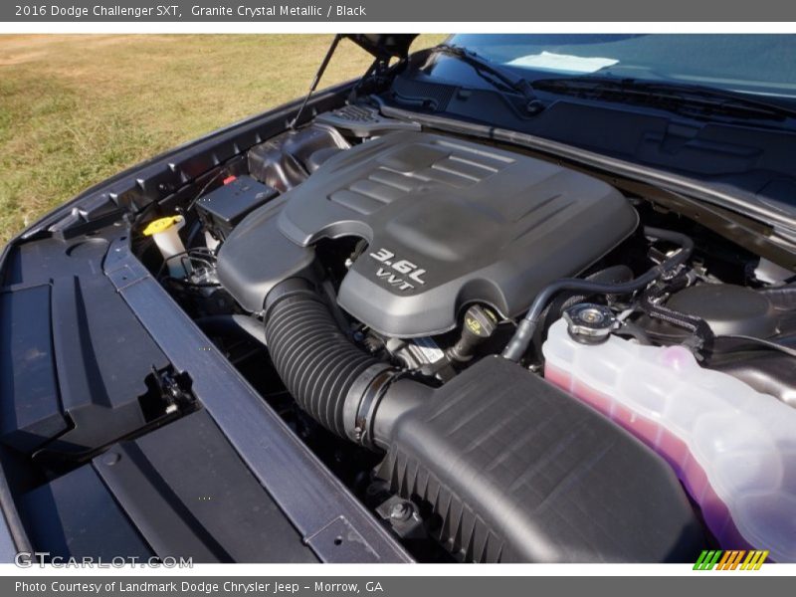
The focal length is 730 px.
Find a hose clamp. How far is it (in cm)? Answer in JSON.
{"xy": [366, 401], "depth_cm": 83.8}
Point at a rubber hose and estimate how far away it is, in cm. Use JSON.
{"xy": [596, 288], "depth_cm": 84.8}
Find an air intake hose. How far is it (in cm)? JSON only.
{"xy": [328, 365], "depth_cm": 87.3}
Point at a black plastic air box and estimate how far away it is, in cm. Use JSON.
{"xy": [535, 477], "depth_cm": 68.7}
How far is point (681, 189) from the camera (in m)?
0.98
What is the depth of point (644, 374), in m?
0.75
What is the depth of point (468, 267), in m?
0.88
